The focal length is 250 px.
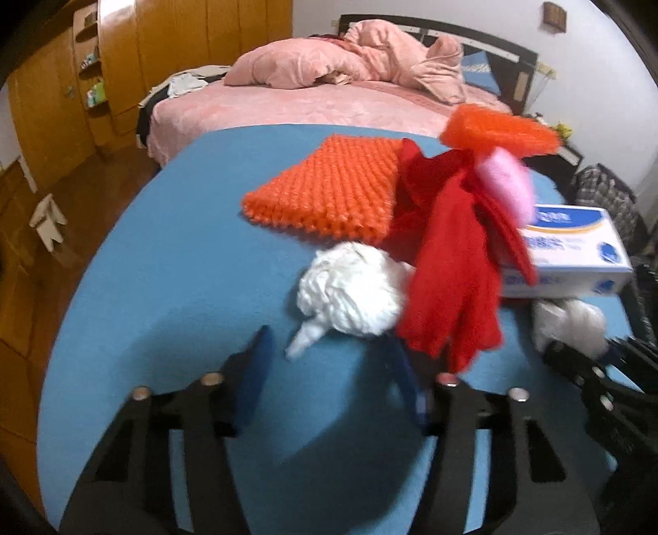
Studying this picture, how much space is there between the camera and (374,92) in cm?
69.0

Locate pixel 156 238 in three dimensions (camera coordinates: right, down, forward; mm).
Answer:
(-137, -25, 165)

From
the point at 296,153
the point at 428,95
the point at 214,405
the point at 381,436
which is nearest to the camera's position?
the point at 214,405

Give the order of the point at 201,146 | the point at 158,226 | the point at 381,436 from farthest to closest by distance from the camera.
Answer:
the point at 201,146 → the point at 158,226 → the point at 381,436

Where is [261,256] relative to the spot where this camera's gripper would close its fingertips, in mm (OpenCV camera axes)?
(-43, -44, 25)

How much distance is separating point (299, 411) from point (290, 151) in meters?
0.25

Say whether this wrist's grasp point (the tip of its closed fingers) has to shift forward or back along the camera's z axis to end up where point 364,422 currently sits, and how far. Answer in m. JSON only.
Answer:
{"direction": "back", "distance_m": 0.033}

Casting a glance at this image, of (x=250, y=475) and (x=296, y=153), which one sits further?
(x=296, y=153)

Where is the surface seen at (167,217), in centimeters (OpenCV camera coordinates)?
(-13.9, -4.5, 18.1)

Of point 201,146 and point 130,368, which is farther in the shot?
point 201,146

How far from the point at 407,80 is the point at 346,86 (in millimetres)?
287

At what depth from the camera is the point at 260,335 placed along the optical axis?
105 mm

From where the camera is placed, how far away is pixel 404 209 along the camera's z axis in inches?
5.77

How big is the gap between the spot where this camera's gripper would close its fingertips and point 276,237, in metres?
0.08

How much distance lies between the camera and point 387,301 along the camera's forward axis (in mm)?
100

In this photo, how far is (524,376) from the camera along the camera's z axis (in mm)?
107

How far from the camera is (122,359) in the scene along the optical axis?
0.340 ft

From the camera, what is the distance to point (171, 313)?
126mm

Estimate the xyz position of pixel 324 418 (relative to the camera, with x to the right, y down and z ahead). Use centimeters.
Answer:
(-0.3, 6.5, 9.8)

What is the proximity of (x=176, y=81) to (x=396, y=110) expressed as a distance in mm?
1164

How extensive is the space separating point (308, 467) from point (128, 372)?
4.29 inches

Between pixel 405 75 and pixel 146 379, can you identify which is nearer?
pixel 146 379

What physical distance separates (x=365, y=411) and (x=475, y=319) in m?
0.06

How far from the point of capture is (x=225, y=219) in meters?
0.18

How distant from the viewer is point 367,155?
0.19m

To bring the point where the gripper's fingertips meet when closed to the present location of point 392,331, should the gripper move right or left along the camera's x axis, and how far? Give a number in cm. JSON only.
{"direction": "right", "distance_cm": 2.7}

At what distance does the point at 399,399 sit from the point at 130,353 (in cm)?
14.9
